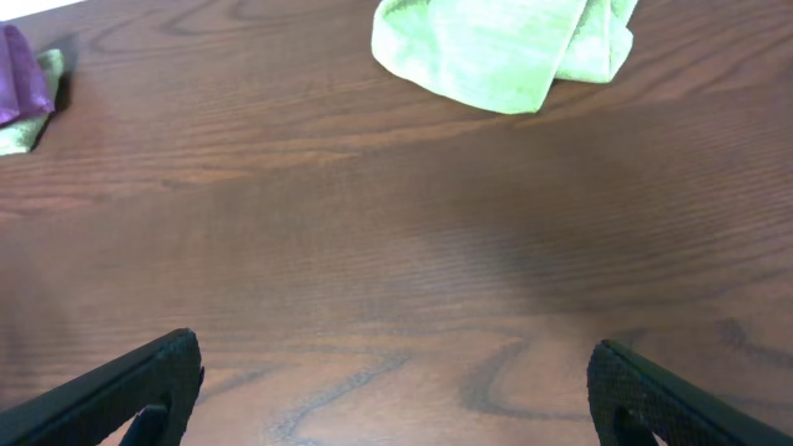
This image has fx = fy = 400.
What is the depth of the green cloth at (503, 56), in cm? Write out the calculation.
True size ≈ 22.3 cm
Endpoints: (376, 56), (626, 56)
Apparent size = 626 − 376 = 250 px
Depth = focal length × true size ÷ apparent size = 400 × 22.3 ÷ 250 = 35.7 cm
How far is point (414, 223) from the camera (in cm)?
33.1
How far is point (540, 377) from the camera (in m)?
0.269
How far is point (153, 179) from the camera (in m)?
0.406
